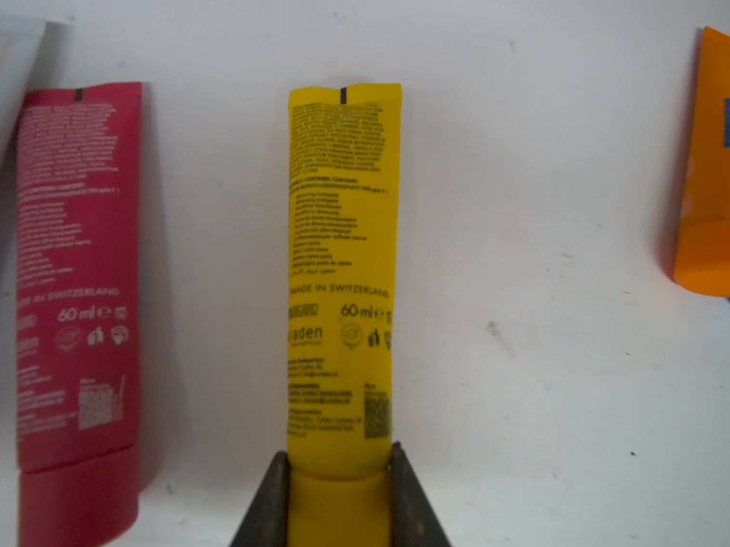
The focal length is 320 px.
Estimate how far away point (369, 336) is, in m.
0.090
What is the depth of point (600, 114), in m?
0.164
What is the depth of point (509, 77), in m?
0.159
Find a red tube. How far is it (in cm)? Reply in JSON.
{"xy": [74, 308], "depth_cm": 9.9}
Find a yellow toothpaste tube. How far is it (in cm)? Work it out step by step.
Pixel: (341, 278)
Opposite edges: (288, 328), (392, 329)
Size in pixels = √((392 - 288)² + (329 - 328)²) = 104 px
Actual size ≈ 3.0 cm
Distance from the camera = focal length · actual size / size in pixels = 320 · 3.0 / 104 = 9.2 cm
